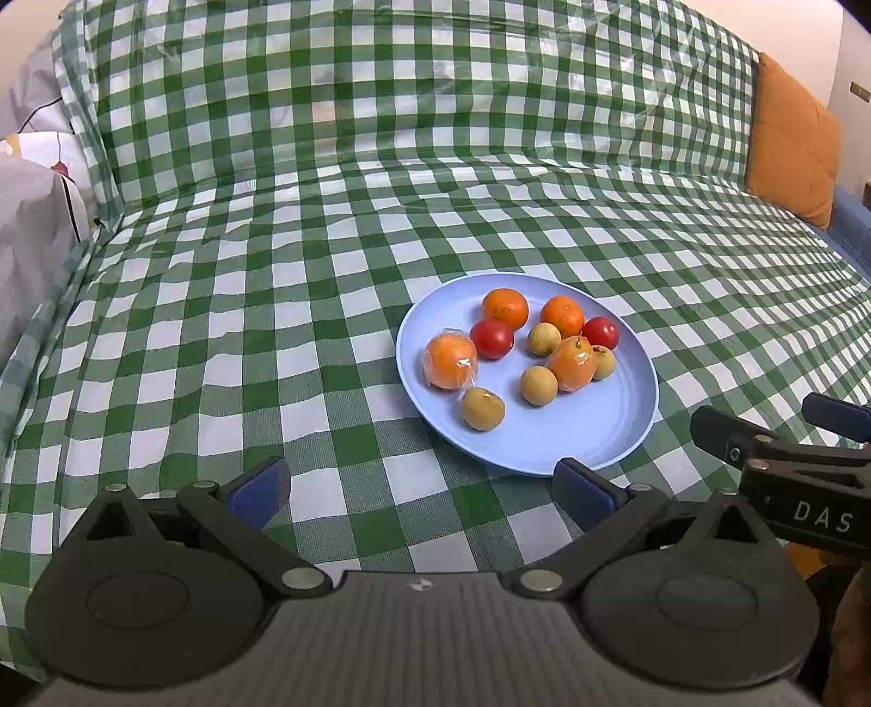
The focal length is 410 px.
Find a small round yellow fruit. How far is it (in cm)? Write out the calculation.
Location: (539, 386)
Opposite edges: (539, 366), (539, 405)
Size in the image = 405 - 366 = 39 px
Actual size ≈ 2.7 cm
Distance from the camera = focal length × actual size / size in the image = 410 × 2.7 / 39 = 28.4 cm
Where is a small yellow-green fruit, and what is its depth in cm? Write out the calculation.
Location: (545, 337)
Opposite edges: (531, 352), (554, 325)
Size in the image = √((554 - 531)² + (352 - 325)²) = 35 px
Actual size ≈ 2.8 cm
Distance from the camera = focal length × actual size / size in the image = 410 × 2.8 / 35 = 32.8 cm
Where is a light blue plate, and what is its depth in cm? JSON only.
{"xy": [597, 423], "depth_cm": 27.1}
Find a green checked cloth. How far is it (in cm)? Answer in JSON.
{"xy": [298, 165], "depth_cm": 52.8}
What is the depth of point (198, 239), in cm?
40.7
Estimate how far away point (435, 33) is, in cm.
46.0
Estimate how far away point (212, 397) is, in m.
0.27
